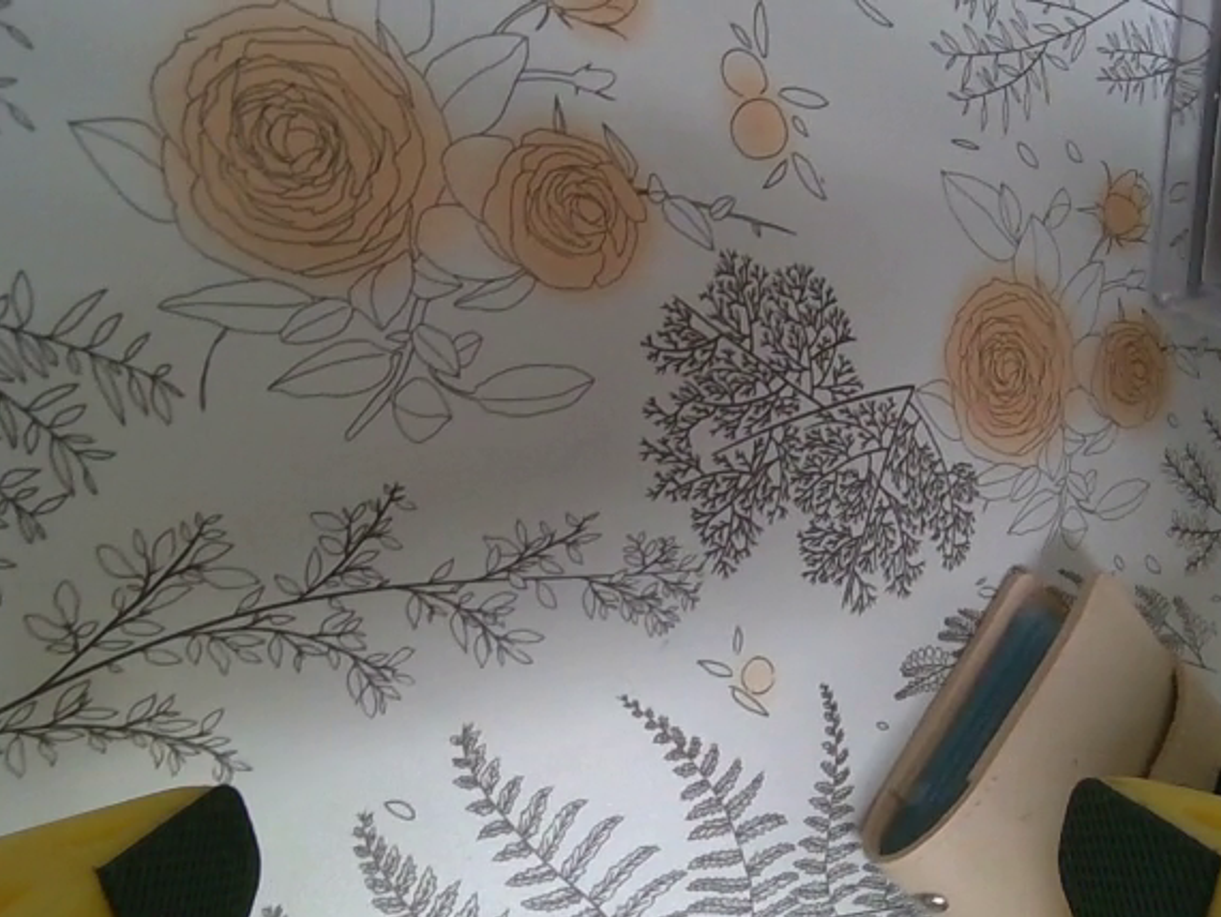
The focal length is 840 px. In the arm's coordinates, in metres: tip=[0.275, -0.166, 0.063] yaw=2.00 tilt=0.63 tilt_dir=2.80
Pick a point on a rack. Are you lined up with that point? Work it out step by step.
Rack: pixel (1189, 215)
Spot straight below the gripper: (516, 721)
Offset right in the picture ≈ 0.172 m
Offset up in the picture ≈ 0.105 m
Picture right, in the arm's axes = (cos(yaw), sin(yaw)) = (cos(2.00), sin(2.00)) = (-0.416, 0.909)
Picture up, in the arm's axes = (-sin(yaw), cos(yaw)) = (-0.909, -0.416)
Move = offset right × picture right + offset up × picture up = 0.172 × (-0.416, 0.909) + 0.105 × (-0.909, -0.416) = (-0.167, 0.113) m
Target = tip + move = (0.275, -0.166) + (-0.167, 0.113) = (0.108, -0.053) m
Distance to move = √((-0.167)² + 0.113²) = 0.202 m
Lined up (within 0.02 m)? 0.202 ≥ 0.02, so no
